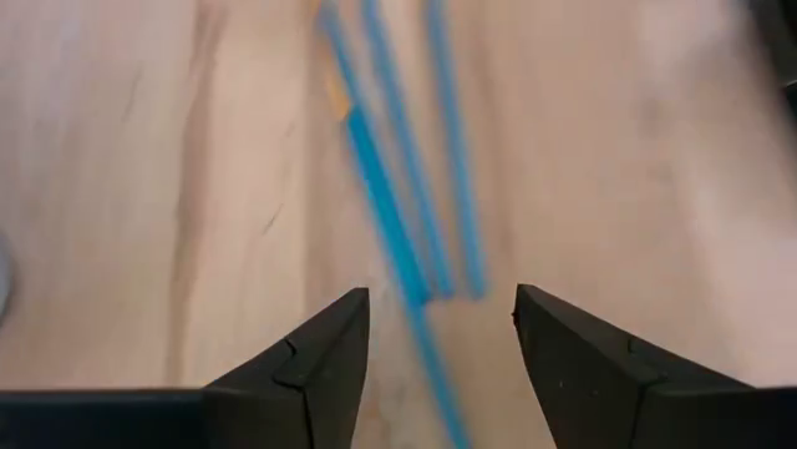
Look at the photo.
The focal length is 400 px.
Is the thin blue brush located at x=375, y=29 less than 9 centimeters away from the gripper tips or not? Write 1 for yes and 0 for no.
0

